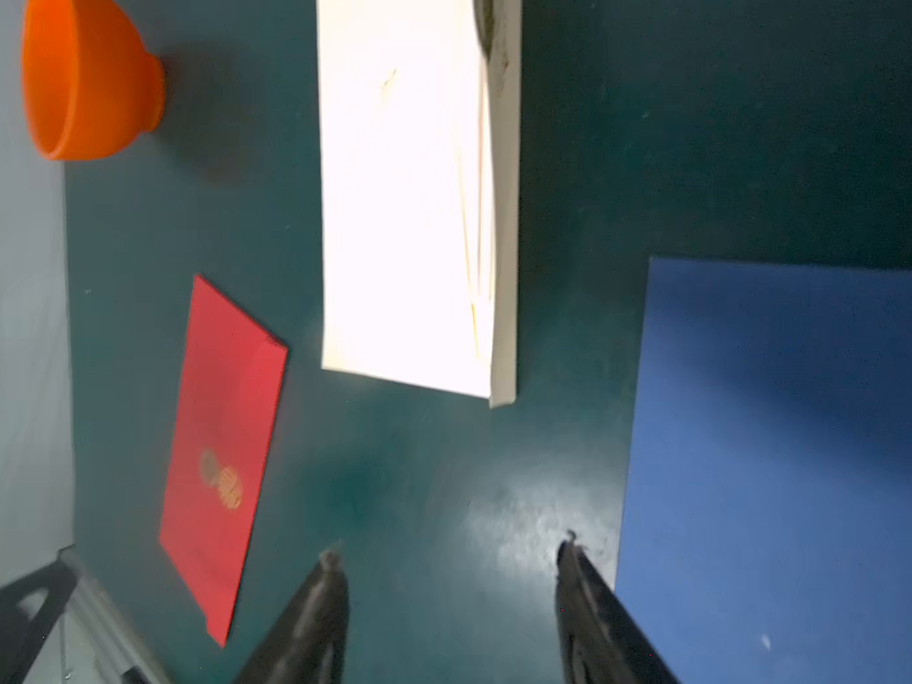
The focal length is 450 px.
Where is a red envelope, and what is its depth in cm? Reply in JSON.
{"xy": [233, 357], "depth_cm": 28.2}
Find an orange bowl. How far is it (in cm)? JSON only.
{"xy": [92, 73], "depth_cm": 26.3}
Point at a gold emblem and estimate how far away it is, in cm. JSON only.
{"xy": [220, 479], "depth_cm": 30.0}
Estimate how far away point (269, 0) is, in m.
0.24
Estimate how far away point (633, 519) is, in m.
0.14
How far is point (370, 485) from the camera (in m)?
0.22
